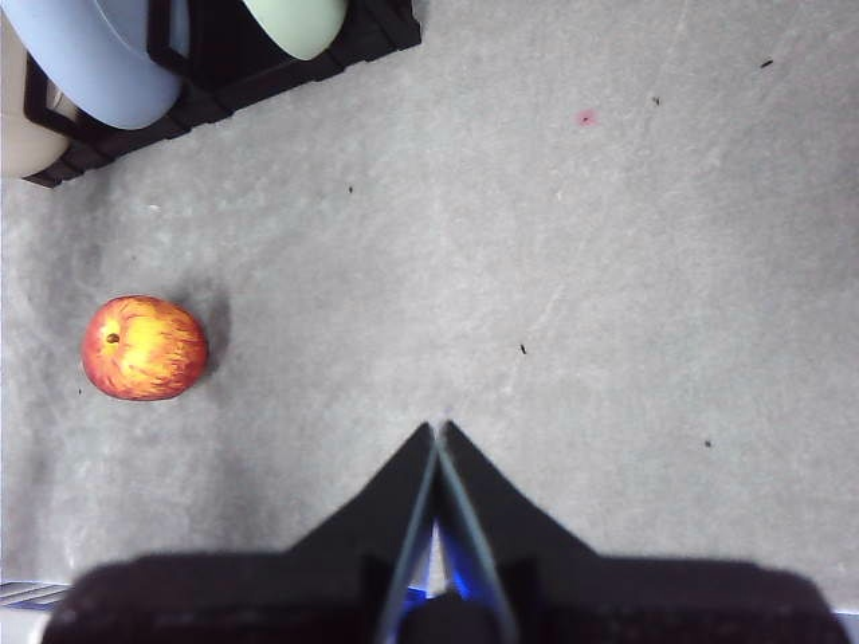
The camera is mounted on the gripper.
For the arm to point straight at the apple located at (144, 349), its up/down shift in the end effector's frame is 8.8 cm down.
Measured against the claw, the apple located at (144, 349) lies left.
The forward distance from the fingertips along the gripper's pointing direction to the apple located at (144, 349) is 24.5 cm.
